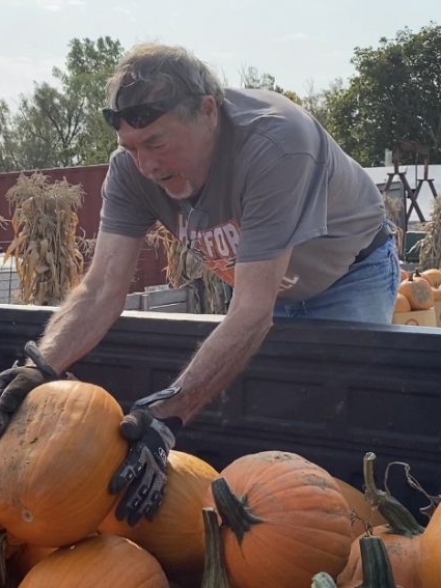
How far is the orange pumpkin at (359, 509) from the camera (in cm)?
176.8
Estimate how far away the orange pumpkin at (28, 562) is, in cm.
172.1
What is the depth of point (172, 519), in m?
1.635
